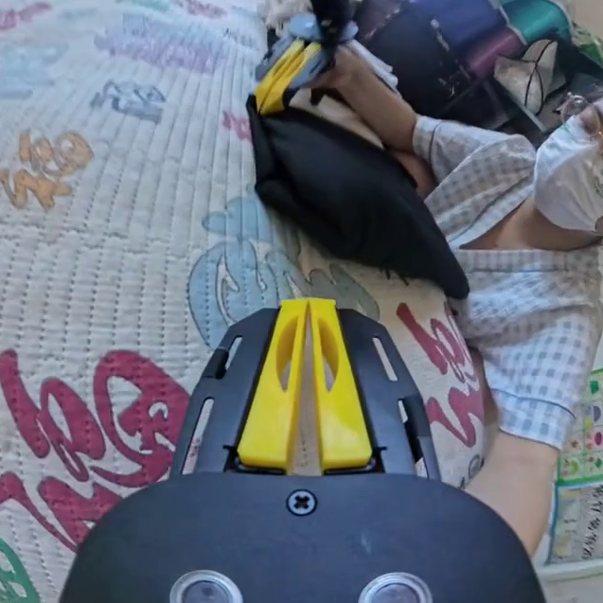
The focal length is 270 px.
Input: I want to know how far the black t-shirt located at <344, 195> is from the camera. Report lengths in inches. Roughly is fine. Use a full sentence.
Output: From the look of it, the black t-shirt located at <344, 195> is 8 in from the camera.
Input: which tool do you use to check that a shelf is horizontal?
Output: a spirit level
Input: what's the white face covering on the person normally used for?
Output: filtering germs and dust
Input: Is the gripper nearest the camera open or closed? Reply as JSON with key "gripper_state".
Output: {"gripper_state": "closed"}
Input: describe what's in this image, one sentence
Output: A yellow-jawed gripper is over a quilted cover with colorful lettering, while a masked person in a checked top sits alongside and a second similar gripper is at a piece of black fabric.
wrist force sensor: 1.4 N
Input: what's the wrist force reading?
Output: 1.4 N
